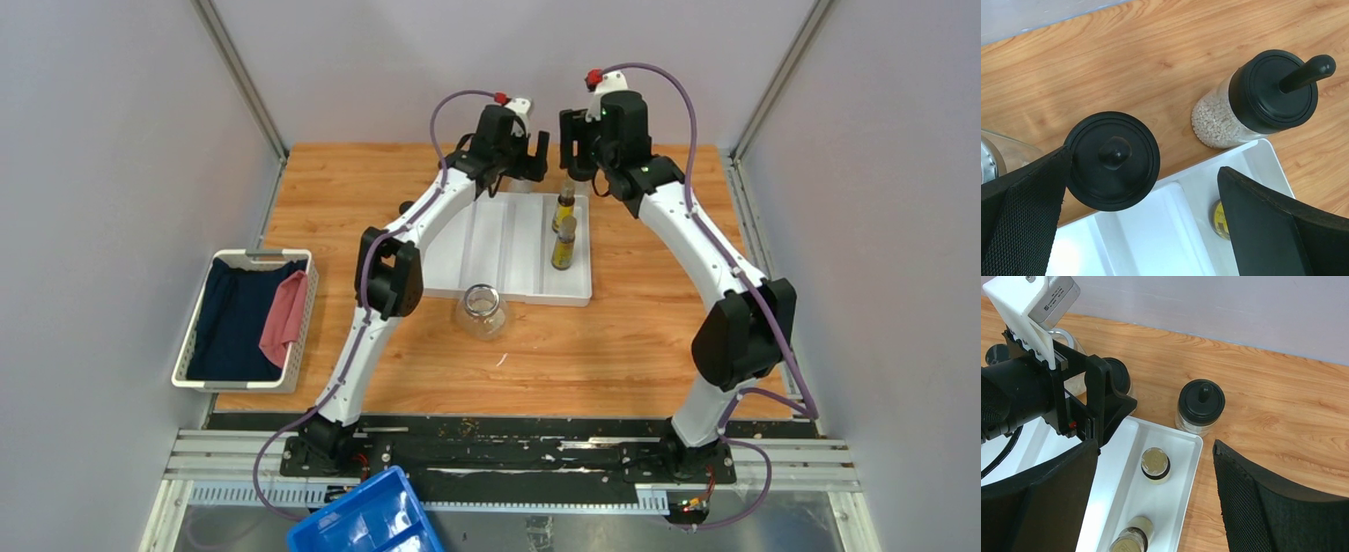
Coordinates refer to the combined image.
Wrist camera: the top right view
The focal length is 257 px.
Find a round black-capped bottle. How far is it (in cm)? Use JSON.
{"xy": [1113, 160], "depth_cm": 12.0}
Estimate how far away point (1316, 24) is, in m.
0.345
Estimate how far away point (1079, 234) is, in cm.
24.3
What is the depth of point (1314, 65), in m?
0.152
